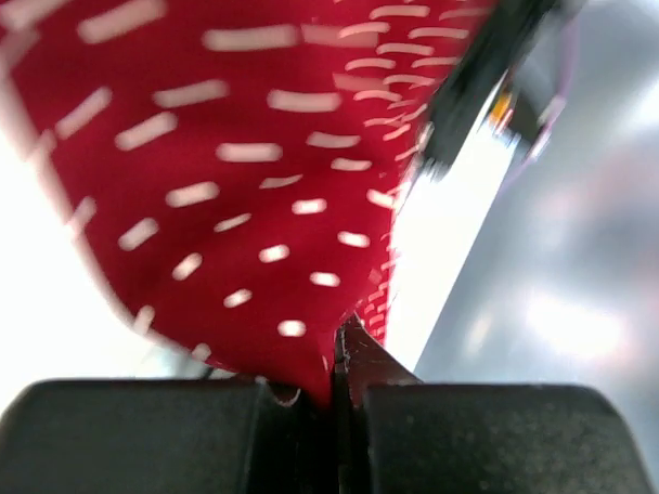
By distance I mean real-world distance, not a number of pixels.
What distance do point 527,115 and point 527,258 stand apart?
0.137 m

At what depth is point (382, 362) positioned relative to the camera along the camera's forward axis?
90 mm

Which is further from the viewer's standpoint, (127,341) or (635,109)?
(635,109)

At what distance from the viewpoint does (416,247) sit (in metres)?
0.338

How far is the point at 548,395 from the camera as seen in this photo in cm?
3.3

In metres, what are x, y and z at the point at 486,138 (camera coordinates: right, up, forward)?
(0.140, 0.097, 0.376)

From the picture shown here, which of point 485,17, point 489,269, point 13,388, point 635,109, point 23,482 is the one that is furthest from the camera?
point 635,109

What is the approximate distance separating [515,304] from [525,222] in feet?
0.245

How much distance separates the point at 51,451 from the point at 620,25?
1.943 feet

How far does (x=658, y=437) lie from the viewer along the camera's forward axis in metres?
0.370

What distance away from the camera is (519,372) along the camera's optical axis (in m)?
0.345

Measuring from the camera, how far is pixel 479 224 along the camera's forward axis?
14.09 inches

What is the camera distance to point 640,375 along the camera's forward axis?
37.7 cm

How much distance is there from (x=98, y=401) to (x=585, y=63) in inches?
20.57

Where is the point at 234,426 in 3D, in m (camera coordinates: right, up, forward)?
(-0.007, -0.014, 0.032)

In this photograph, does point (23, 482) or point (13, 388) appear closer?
point (23, 482)

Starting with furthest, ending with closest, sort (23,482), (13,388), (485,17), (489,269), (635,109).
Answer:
1. (635,109)
2. (489,269)
3. (485,17)
4. (13,388)
5. (23,482)

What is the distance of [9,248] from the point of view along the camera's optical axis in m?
0.263

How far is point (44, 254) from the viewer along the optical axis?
268 mm

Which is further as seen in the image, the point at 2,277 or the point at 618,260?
the point at 618,260

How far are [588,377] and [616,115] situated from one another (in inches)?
10.46

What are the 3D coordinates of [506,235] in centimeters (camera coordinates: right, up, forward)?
(15.4, 1.0, 36.4)

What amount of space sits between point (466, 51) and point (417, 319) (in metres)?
0.211
